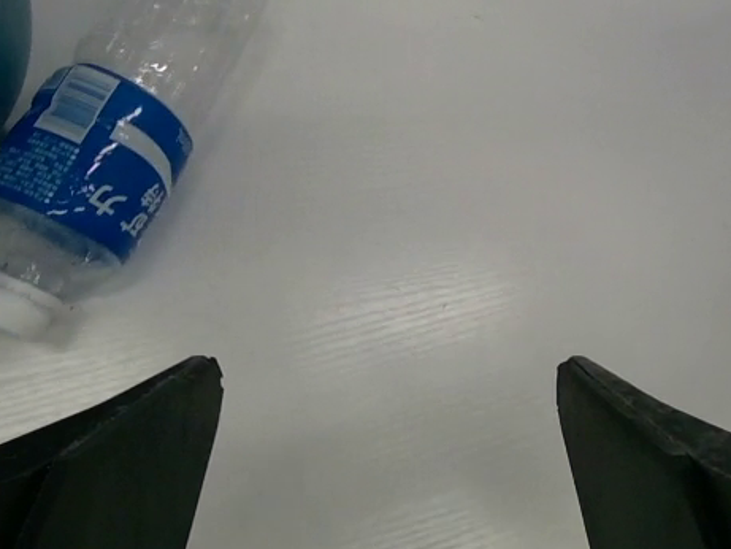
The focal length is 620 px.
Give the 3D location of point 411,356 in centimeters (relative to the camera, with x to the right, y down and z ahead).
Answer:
(2.6, 4.5, 34.2)

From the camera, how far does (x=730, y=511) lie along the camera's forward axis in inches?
2.60

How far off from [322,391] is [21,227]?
15.5 cm

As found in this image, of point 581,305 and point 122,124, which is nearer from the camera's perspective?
point 122,124

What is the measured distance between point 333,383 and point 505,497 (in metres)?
0.12

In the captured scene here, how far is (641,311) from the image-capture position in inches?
15.33

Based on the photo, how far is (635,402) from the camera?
0.350 ft

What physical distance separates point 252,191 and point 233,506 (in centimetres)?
16.2

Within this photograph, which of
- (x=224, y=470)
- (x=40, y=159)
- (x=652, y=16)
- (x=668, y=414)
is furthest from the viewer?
(x=652, y=16)

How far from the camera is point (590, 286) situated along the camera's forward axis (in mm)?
383

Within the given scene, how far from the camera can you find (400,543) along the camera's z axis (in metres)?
0.32

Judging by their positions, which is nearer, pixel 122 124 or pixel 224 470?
pixel 122 124

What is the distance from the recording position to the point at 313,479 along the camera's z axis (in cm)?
31.2

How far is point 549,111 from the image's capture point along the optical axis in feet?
1.34

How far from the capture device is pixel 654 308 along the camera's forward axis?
1.288 feet

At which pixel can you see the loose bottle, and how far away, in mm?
[99,165], 261 mm

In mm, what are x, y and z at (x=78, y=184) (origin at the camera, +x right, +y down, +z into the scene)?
(-114, -35, 256)

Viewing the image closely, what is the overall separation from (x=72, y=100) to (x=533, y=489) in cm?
29.8
